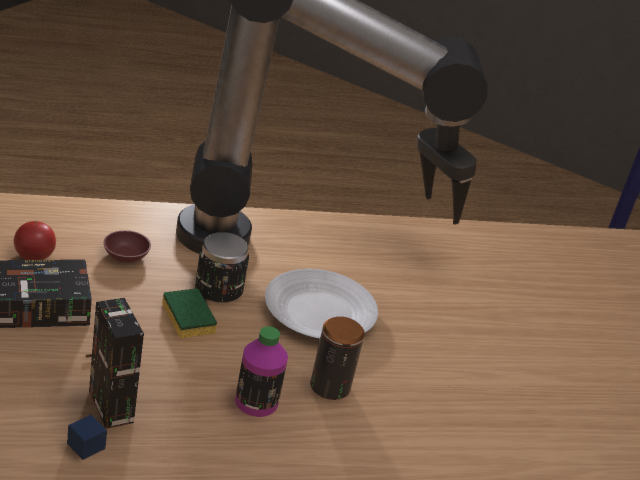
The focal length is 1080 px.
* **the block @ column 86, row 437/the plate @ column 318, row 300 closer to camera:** The block
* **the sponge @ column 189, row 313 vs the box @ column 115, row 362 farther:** The sponge
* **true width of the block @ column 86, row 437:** 0.06 meters
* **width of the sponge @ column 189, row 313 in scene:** 0.07 meters
